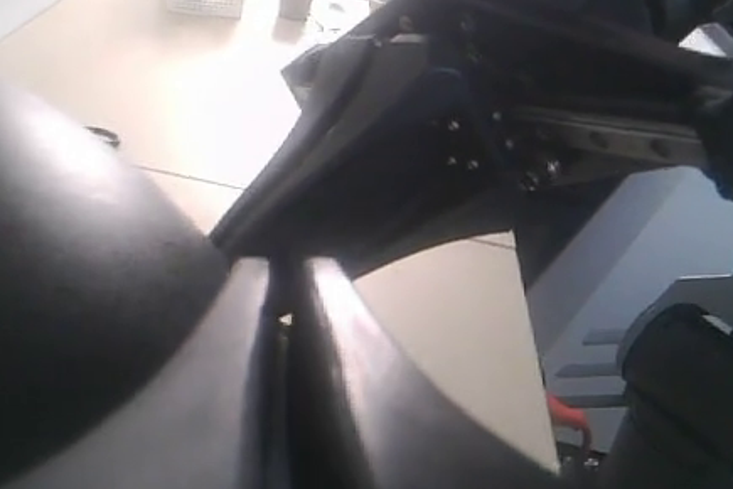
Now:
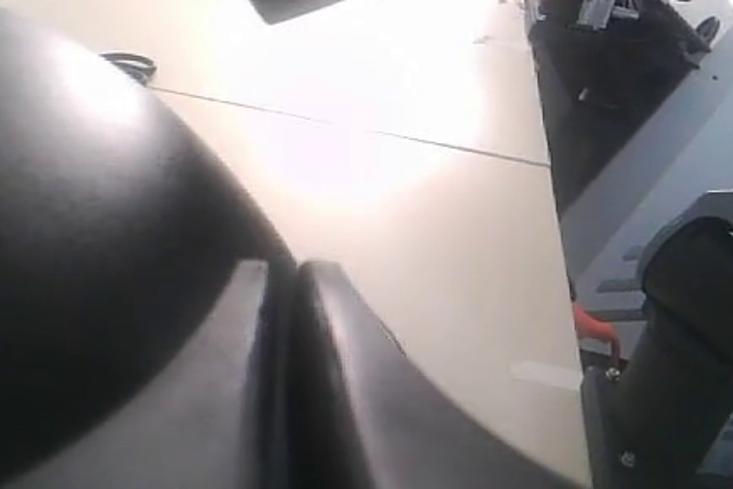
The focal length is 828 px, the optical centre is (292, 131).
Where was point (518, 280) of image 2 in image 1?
[495, 366]
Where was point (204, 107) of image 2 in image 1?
[177, 183]
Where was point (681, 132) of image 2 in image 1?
[635, 215]
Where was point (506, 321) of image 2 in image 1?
[485, 409]
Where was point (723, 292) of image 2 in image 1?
[703, 380]
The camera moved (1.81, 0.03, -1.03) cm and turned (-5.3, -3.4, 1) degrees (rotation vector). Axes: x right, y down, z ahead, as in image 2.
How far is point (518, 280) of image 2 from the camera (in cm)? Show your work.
Match in image 1: (495, 366)
Lens distortion: small
With the camera's turn undone = (495, 366) rotated by (5.3, 3.4, -1) degrees = (546, 284)
Disparity in x = 546 - 518 = 28 px
Pixels from centre = 546 - 292 = 254 px
Depth = (focal length * move right - pixels from centre * move ahead) / disparity = (828 * 1.81 - 254 * (-1.03)) / 28 = (1498.68 - (-261.62)) / 28 = 1760.3 / 28 = 62.9 cm
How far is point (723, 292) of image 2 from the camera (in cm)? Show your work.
Match in image 1: (703, 380)
Lens distortion: small
With the camera's turn undone = (703, 380) rotated by (5.3, 3.4, -1) degrees = (759, 297)
Disparity in x = 759 - 723 = 36 px
Pixels from centre = 759 - 292 = 467 px
Depth = (focal length * move right - pixels from centre * move ahead) / disparity = (828 * 1.81 - 467 * (-1.03)) / 36 = (1498.68 - (-481.01)) / 36 = 1979.69 / 36 = 55.0 cm
